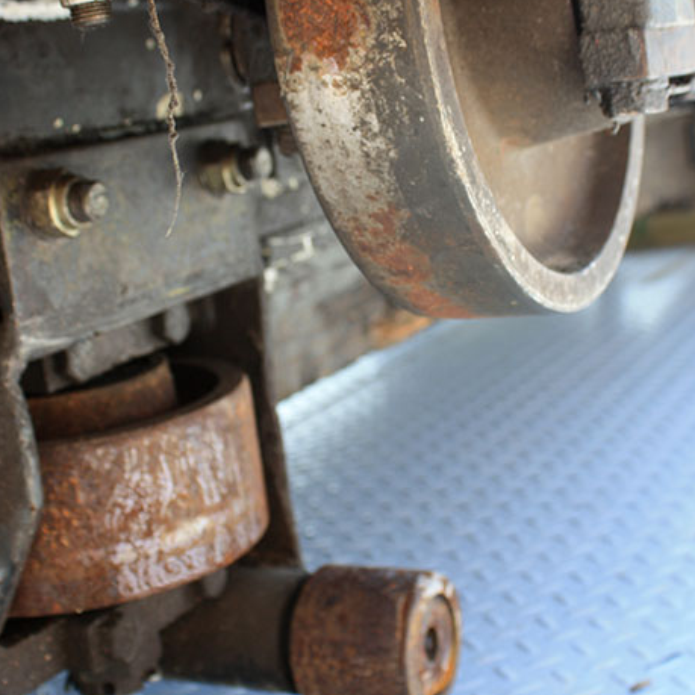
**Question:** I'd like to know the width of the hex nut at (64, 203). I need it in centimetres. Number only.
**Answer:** 3.5

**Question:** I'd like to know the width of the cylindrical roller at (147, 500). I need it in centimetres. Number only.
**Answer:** 13.0

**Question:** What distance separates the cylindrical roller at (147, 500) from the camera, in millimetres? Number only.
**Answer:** 1014

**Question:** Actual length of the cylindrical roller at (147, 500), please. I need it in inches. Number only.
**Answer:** 7.3

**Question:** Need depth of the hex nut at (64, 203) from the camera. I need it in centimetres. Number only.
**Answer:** 95.6

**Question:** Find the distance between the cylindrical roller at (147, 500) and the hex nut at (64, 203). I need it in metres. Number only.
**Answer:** 0.187

